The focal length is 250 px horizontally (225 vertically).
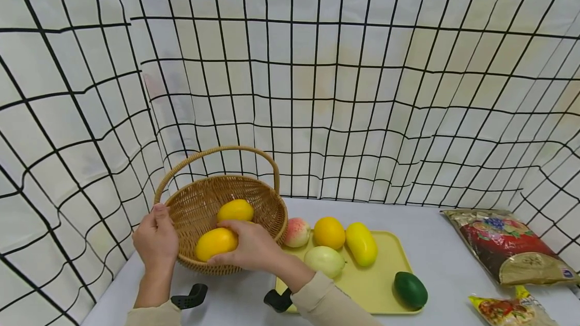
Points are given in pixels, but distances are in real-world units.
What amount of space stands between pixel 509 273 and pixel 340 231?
383mm

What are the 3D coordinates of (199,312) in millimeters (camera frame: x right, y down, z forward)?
(-169, 313, 481)

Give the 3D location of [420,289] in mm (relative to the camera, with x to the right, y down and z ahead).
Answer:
(257, 277, 477)

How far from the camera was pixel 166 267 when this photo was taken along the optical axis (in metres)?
0.419

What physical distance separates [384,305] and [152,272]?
435 mm

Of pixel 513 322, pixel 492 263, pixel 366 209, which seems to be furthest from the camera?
pixel 366 209

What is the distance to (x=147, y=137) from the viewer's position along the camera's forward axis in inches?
22.34

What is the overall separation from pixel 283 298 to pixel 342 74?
509 mm

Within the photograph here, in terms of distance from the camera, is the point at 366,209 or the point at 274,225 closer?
the point at 274,225

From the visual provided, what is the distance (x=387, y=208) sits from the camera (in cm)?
74.7

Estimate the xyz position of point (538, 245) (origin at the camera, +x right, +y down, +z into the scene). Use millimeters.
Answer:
(607, 225, 574)

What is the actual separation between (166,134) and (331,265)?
527mm

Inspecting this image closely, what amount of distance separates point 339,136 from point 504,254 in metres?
0.504

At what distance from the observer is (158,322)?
1.202 ft

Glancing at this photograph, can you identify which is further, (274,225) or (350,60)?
(274,225)

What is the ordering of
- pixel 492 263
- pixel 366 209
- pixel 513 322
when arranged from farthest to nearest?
pixel 366 209
pixel 492 263
pixel 513 322

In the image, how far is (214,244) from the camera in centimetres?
46.0

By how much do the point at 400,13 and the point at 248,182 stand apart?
1.739 ft

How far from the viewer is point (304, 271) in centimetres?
37.7

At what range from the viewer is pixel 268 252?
39.6 cm

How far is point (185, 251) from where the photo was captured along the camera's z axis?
0.553 metres

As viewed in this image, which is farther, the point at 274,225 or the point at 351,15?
the point at 274,225

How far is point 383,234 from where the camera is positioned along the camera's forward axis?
610mm
